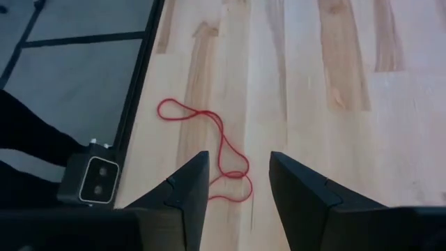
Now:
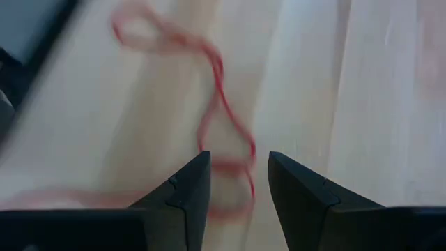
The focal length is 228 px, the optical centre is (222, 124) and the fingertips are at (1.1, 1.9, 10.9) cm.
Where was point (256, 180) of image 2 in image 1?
[252, 181]
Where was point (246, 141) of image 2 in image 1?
[244, 161]
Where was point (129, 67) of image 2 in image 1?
[172, 133]
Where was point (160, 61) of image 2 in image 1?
[188, 126]
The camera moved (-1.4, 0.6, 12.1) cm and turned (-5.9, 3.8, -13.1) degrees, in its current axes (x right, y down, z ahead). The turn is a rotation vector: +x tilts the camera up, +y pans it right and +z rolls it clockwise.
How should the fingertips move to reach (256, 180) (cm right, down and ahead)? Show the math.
Same point in image 1: (252, 181)
Lens distortion: small
Corrected for the turn = (252, 181) rotated by (5.9, -3.8, 13.1) degrees = (226, 160)
Shift in x = 226 − 256 = -30 px
Pixels from centre = 226 − 222 = 4 px
Depth = (focal length × move right − pixels from centre × move ahead) ÷ shift = (228 × (-1.4) − 4 × 12.1) ÷ (-30) = (-319.2 − 48.4) ÷ (-30) = -367.6 ÷ (-30) = 12.3 cm
Right of the camera = (x − centre x) × depth ÷ focal length = (256 − 222) × 12.3 ÷ 228 = 1.8 cm
Down from the camera = (y − centre y) × depth ÷ focal length = (180 − 124) × 12.3 ÷ 228 = 3.0 cm
From the fingertips = (right, down, depth) − fingertips = (1.8, 3.0, 12.3) − (1.1, 1.9, 10.9) = (0.7, 1.1, 1.4) cm
Would the fingertips close on that exact spot? maybe
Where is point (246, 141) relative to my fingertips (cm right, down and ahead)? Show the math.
Same point in image 1: (244, 161)
Lens distortion: small
Corrected for the turn = (244, 161) rotated by (5.9, -3.8, 13.1) degrees = (223, 140)
Shift in x = 223 − 246 = -23 px
Pixels from centre = 223 − 222 = 1 px
Depth = (focal length × move right − pixels from centre × move ahead) ÷ shift = (228 × (-1.4) − 1 × 12.1) ÷ (-23) = (-319.2 − 12.1) ÷ (-23) = -331.3 ÷ (-23) = 14.4 cm
Right of the camera = (x − centre x) × depth ÷ focal length = (246 − 222) × 14.4 ÷ 228 = 1.5 cm
Down from the camera = (y − centre y) × depth ÷ focal length = (141 − 124) × 14.4 ÷ 228 = 1.1 cm
From the fingertips = (right, down, depth) − fingertips = (1.5, 1.1, 14.4) − (1.1, 1.9, 10.9) = (0.4, -0.8, 3.5) cm
Would the fingertips close on that exact spot? no
